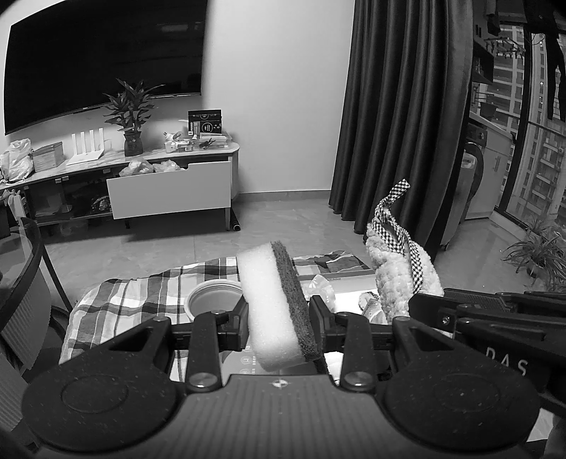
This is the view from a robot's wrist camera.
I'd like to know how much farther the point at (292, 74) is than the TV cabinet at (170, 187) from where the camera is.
12.9 inches
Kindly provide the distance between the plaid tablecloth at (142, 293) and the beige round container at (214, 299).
7.7 inches
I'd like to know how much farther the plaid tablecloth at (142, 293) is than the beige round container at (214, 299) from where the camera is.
3.9 inches
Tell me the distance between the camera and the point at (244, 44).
50.4 inches
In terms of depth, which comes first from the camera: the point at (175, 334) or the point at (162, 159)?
The point at (175, 334)
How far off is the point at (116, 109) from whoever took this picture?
41.0 inches
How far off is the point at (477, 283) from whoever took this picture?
47.0 inches
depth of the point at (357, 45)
49.3 inches
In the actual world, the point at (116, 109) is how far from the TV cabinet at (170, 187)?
21.7 inches
